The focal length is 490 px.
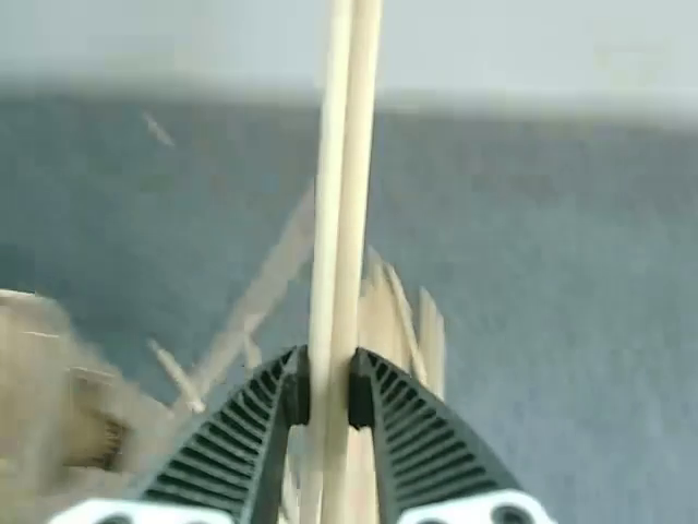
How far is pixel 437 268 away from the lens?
0.360 metres

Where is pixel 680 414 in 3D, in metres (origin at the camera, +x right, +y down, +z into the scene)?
(0.210, 0.100, 0.325)

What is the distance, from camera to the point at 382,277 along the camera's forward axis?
354 millimetres

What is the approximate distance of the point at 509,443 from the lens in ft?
1.015

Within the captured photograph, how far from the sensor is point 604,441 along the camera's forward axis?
1.030ft

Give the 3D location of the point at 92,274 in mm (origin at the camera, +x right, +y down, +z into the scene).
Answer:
(-184, 8, 338)

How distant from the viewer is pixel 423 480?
3.29 inches

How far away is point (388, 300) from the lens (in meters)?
0.346

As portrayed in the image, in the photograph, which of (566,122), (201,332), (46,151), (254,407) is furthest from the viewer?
(566,122)

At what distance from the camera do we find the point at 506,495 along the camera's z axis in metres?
0.076

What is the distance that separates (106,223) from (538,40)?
1.176 feet

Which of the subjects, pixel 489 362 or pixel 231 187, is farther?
pixel 231 187

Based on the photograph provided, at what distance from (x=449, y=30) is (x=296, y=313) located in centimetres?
24.8

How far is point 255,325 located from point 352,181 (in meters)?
0.238

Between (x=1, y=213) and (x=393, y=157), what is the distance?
292 mm

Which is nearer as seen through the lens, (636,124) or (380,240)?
(380,240)

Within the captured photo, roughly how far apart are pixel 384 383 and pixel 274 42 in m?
0.352

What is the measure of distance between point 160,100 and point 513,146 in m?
0.295

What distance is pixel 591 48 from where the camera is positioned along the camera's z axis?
0.400 meters

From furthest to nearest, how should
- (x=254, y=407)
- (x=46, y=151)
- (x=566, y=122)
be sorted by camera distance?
(x=566, y=122), (x=46, y=151), (x=254, y=407)

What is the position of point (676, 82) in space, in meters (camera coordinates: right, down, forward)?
(0.275, -0.158, 0.430)

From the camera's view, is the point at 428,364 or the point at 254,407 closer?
the point at 254,407

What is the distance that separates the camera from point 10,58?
0.398m
